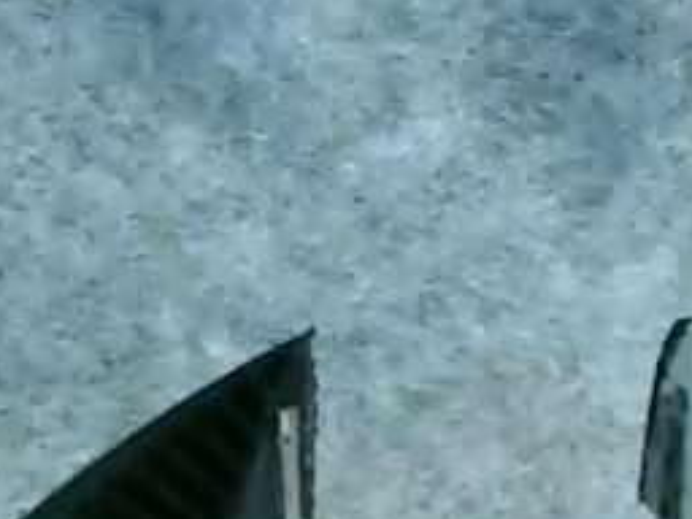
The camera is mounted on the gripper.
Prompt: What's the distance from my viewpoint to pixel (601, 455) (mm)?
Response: 160 mm

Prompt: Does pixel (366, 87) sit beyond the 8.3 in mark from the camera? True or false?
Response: false

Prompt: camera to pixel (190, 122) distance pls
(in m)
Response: 0.150 m

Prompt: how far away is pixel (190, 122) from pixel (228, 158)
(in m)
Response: 0.006 m

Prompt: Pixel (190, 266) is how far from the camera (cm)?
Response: 15.4 cm

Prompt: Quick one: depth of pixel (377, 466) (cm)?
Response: 15.8 cm

